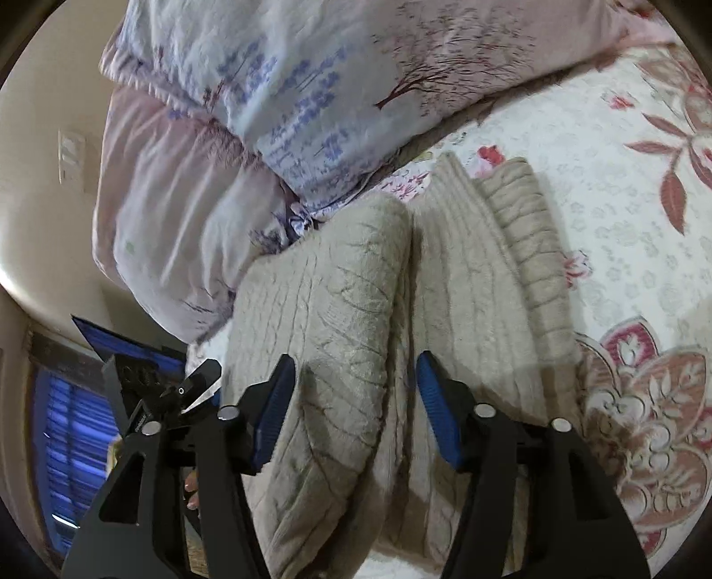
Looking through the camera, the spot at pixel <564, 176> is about 11 centimeters away.
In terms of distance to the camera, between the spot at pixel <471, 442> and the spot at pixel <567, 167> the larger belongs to the spot at pixel <567, 167>.
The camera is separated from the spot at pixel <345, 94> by 17 centimeters.
